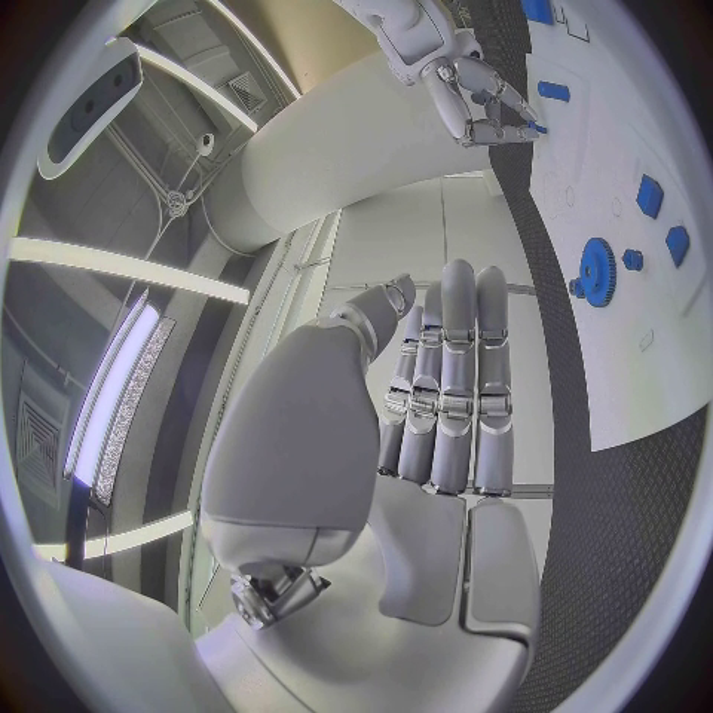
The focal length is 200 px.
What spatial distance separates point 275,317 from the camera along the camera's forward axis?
1.669 m

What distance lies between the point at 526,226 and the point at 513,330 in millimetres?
723

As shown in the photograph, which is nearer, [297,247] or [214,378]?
[214,378]

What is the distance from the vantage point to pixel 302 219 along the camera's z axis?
1.343 m

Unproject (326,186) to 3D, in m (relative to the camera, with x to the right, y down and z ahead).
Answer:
(-0.215, -0.885, 1.112)

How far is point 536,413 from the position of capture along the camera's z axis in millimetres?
753

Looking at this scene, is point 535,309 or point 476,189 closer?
point 535,309

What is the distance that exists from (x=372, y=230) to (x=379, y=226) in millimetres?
63

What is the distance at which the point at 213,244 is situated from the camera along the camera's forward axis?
141.4cm

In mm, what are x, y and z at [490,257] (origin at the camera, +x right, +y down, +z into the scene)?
(787, -487, 1011)

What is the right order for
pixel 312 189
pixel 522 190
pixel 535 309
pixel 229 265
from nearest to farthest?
pixel 522 190
pixel 535 309
pixel 312 189
pixel 229 265

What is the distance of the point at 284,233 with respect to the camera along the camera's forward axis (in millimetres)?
1500

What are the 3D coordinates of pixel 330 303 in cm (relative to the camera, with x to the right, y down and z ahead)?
(-19.7, -29.8, 133.8)

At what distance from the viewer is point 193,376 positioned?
138.1 cm

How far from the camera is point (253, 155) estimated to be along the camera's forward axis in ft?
3.330

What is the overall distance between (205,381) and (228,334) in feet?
1.222

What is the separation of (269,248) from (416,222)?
126.9 centimetres

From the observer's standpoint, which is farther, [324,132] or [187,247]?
[187,247]

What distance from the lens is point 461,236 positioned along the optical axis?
44.13 inches

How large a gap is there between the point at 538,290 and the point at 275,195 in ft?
5.038

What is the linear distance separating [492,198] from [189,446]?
109.89 inches

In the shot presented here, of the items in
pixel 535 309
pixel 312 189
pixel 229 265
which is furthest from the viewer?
pixel 229 265

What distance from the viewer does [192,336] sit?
1.394 m
